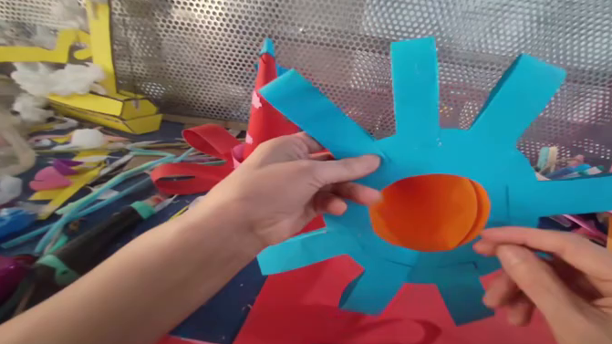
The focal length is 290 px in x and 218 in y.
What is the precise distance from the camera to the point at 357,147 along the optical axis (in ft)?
0.664

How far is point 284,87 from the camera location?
0.185 metres

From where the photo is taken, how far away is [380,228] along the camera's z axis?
244mm

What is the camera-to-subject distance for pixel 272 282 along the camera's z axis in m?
0.305

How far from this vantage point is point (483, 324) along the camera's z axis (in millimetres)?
256

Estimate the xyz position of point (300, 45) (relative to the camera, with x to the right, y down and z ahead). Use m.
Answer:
(-0.006, -0.281, 0.487)

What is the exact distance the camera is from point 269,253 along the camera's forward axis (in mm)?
248

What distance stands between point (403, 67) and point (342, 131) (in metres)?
0.069

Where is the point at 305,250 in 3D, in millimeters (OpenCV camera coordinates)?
(2, 83, 234)

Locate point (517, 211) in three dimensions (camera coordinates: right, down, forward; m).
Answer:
(0.148, 0.036, 0.179)

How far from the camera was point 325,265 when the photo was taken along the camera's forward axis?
31.8cm

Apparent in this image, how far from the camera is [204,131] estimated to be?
507 millimetres

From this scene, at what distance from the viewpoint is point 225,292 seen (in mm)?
302
